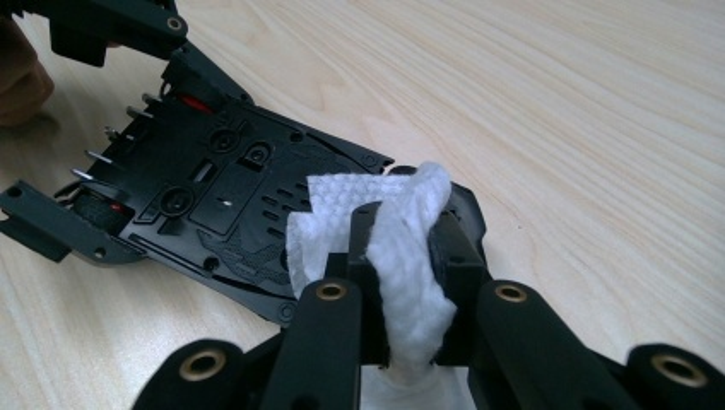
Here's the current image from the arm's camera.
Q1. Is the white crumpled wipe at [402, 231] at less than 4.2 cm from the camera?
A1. no

